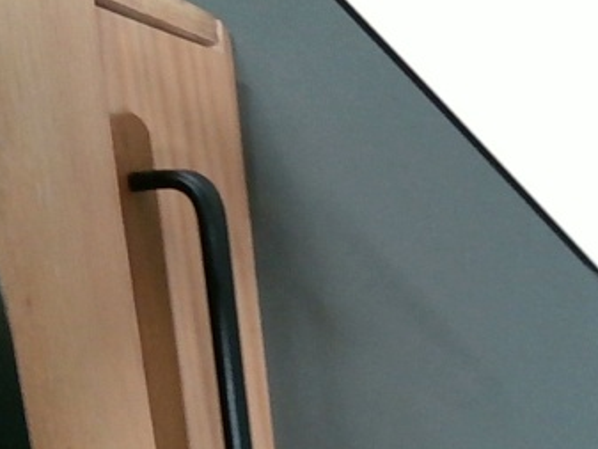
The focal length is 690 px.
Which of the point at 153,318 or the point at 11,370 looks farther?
the point at 153,318

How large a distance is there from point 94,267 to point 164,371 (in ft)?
0.198

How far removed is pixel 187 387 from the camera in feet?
0.913

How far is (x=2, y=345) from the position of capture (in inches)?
4.41

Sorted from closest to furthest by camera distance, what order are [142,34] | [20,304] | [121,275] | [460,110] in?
[20,304]
[121,275]
[142,34]
[460,110]

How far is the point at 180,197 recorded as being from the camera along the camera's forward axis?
0.958ft

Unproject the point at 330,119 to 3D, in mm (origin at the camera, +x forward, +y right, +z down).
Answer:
(364, 17, -54)

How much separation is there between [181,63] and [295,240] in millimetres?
115

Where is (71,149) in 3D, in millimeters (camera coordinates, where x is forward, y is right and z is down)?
(218, -71, -23)

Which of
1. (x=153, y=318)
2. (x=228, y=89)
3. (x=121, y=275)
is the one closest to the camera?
(x=121, y=275)

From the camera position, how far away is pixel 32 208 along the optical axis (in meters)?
0.195

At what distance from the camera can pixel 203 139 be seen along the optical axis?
0.327 m

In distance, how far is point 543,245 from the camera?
339 millimetres

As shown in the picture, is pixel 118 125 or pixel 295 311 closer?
pixel 118 125

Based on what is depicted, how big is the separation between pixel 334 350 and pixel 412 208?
0.293 ft

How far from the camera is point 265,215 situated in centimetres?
38.0

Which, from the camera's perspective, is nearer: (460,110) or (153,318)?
(153,318)

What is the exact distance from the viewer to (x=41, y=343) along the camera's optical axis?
19.0cm

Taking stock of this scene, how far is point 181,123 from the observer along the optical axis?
30.4 centimetres

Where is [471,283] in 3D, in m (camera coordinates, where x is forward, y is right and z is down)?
(0.351, 0.089, 0.031)

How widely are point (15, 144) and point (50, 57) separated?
3.6 cm

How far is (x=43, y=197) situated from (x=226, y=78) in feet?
0.591

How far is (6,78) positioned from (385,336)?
0.238m
